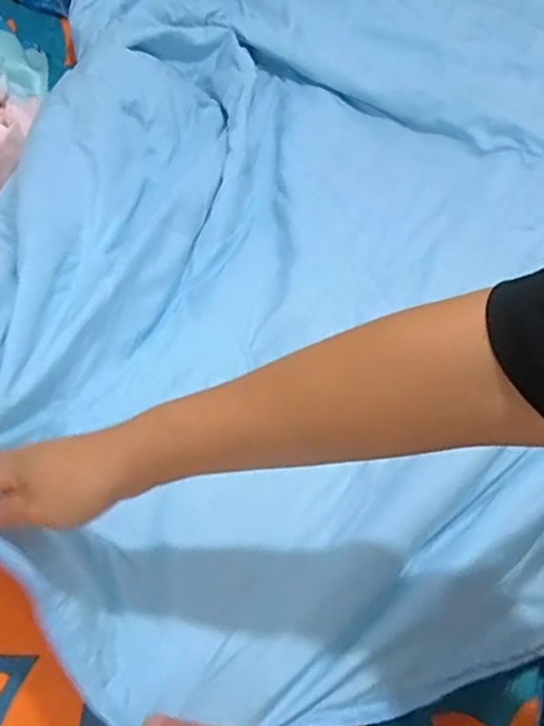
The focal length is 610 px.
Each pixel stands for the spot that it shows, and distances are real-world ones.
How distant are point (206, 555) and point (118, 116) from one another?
1.956 ft

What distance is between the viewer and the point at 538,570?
1.908 ft

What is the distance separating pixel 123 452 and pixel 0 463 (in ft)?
0.34

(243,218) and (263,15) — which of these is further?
(263,15)

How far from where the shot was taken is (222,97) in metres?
0.91

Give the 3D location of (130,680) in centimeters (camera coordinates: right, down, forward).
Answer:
(-9.9, 21.7, 44.9)

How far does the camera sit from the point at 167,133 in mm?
869

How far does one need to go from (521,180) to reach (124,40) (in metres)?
0.63

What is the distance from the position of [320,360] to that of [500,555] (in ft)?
1.16

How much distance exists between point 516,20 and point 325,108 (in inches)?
14.54

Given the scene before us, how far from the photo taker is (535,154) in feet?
2.95

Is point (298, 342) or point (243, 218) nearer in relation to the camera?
point (298, 342)

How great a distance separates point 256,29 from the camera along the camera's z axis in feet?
3.13

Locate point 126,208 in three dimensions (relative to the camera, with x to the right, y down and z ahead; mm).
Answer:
(-183, -195, 741)

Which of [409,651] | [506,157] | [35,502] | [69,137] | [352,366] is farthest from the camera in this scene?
[506,157]

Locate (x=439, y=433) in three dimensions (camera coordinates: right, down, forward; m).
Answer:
(0.077, 0.031, 0.300)

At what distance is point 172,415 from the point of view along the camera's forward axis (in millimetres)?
339

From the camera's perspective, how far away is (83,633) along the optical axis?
16.99 inches

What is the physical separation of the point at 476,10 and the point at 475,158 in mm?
326

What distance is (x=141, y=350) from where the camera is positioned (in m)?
0.65

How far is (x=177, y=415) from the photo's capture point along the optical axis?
1.100ft

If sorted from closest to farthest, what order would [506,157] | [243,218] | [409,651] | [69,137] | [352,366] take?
[352,366], [409,651], [69,137], [243,218], [506,157]

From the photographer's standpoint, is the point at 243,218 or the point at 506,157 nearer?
the point at 243,218
